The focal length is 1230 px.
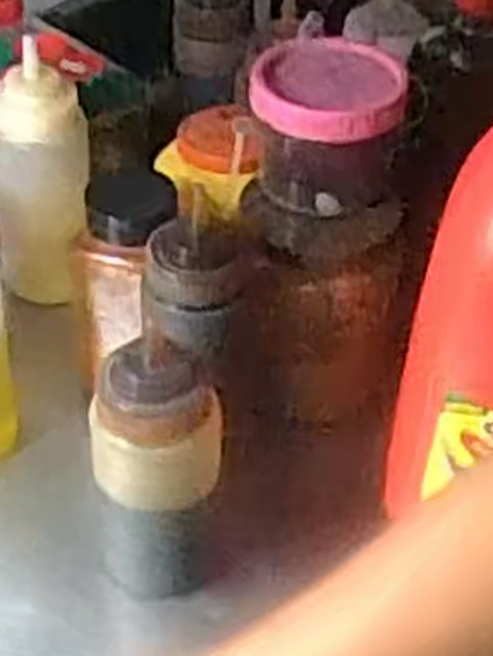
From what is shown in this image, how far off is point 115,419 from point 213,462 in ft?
0.175

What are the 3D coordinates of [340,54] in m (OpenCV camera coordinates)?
(0.054, -0.157, 0.713)

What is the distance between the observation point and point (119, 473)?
61.9 cm

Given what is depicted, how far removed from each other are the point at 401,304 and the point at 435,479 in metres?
0.126

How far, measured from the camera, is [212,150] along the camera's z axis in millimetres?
783

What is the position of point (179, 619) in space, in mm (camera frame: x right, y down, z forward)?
(-37, 162, 677)

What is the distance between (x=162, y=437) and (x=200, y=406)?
2.4 centimetres

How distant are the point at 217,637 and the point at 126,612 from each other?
53 millimetres

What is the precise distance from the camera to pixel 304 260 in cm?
71.5

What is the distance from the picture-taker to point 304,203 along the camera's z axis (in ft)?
2.400

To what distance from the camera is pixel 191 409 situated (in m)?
0.600

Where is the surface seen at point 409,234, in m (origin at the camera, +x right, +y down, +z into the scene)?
(0.093, -0.053, 0.710)

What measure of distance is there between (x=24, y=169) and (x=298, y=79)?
0.218m

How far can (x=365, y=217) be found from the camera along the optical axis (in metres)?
0.713

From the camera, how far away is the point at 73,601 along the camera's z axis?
68.4cm

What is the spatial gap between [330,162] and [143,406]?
19.4 centimetres

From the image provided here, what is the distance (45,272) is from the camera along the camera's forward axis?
86.4cm

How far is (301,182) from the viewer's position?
28.50 inches
